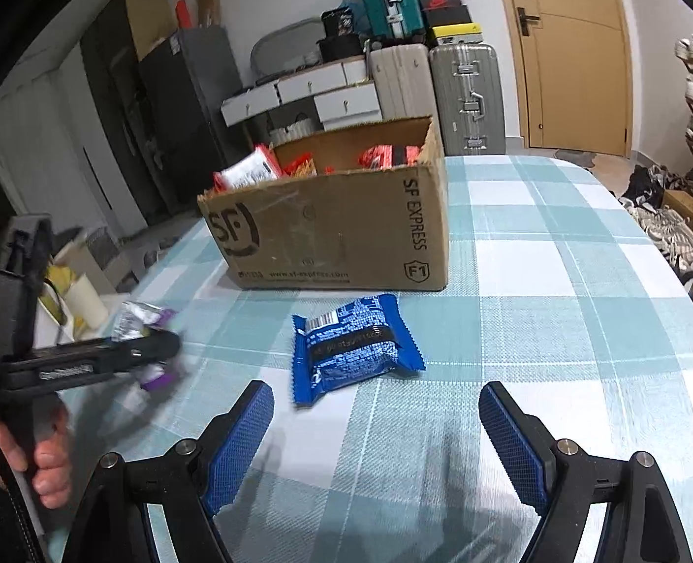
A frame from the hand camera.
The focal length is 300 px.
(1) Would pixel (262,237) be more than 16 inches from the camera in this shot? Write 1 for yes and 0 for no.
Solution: 0
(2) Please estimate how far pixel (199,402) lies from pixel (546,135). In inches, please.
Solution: Around 91.9 inches.
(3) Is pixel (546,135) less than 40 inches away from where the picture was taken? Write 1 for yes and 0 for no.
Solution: 0
